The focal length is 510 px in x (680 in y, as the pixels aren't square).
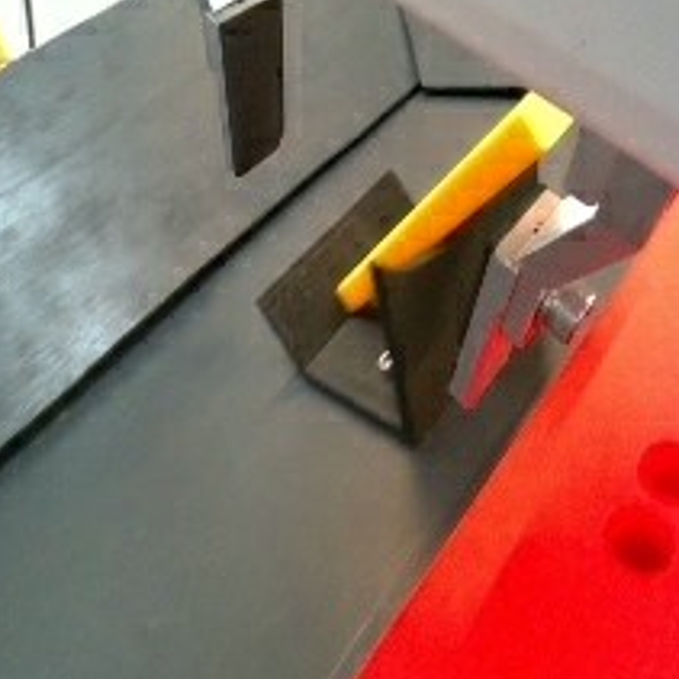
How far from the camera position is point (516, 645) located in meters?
0.12

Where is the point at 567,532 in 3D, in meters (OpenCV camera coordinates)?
(0.060, 0.038, 0.135)

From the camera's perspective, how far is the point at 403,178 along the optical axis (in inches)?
16.15

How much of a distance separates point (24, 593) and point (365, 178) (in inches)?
12.88

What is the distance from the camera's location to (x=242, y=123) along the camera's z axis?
152 millimetres

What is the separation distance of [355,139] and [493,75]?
13.1 cm

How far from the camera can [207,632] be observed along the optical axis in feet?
0.67

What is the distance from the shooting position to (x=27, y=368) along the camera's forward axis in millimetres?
331

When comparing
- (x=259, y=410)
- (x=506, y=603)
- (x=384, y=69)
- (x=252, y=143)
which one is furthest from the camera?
(x=384, y=69)

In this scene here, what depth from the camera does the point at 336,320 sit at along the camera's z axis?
29.6 cm

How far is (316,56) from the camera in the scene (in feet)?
1.61

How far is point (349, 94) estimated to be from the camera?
1.612ft

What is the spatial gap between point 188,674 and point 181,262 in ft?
0.81

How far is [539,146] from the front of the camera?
6.65 inches

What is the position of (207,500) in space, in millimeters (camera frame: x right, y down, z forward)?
(-66, 61, 250)

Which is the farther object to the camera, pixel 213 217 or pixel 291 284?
pixel 213 217

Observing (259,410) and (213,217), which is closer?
(259,410)

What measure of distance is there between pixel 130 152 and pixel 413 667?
1.233 ft

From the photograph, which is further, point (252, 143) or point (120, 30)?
point (120, 30)

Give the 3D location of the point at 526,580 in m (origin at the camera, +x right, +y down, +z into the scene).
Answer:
(0.048, 0.046, 0.130)

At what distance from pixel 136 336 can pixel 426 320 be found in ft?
0.80

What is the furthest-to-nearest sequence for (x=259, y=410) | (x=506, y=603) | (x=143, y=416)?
(x=143, y=416), (x=259, y=410), (x=506, y=603)

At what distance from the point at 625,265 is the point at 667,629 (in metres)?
0.19
